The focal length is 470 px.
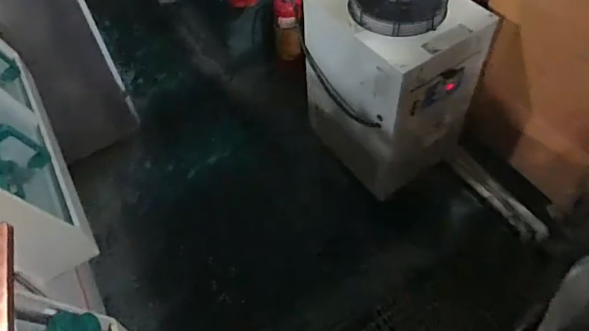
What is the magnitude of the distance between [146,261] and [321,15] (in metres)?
1.218

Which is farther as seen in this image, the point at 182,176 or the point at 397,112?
the point at 182,176

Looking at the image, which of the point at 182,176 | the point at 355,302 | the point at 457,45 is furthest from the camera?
the point at 182,176

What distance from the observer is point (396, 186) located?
5.647 feet

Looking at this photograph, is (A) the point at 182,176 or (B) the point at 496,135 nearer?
(B) the point at 496,135

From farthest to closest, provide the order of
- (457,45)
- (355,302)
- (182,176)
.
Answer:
(182,176), (355,302), (457,45)

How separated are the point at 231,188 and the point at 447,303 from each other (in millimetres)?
1006

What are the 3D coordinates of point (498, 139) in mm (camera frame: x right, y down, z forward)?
(757, -101, 1748)

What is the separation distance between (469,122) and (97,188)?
1.536m

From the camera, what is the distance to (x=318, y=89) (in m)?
1.720

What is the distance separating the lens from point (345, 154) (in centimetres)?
183.5

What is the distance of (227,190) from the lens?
6.952 ft

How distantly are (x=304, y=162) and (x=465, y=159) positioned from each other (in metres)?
0.695

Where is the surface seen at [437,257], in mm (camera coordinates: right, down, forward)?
(513, 328, 1720)

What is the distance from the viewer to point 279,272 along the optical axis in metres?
1.793

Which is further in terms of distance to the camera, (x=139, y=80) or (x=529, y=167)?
(x=139, y=80)

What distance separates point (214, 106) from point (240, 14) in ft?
1.621

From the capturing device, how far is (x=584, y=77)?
54.91 inches

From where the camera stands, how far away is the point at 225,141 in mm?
2213

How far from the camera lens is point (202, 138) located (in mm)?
2195

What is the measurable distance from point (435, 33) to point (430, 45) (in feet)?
0.137

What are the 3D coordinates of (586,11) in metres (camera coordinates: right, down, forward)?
(0.814, -0.431, 1.288)

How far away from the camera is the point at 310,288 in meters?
1.727
